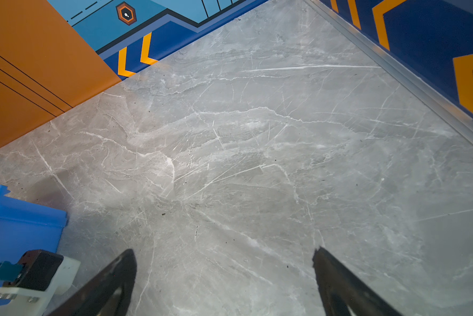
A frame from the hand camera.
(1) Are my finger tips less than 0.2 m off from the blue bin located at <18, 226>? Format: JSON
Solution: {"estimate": false}
